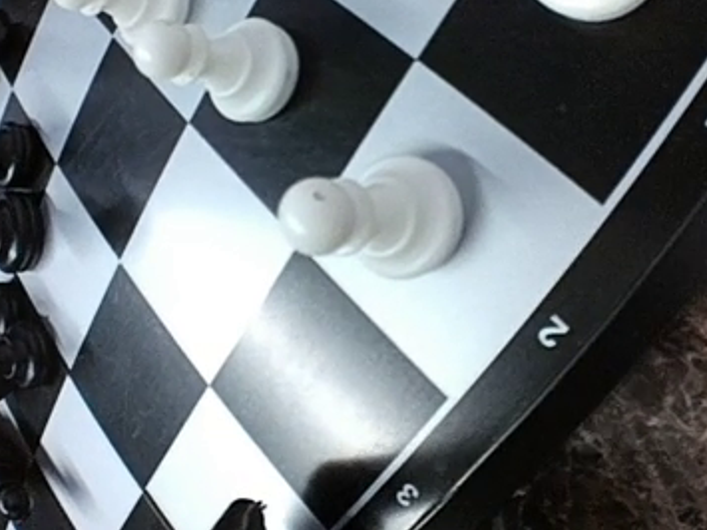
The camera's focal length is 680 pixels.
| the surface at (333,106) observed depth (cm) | 10 |
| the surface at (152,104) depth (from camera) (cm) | 12 |
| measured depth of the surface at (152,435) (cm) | 12 |
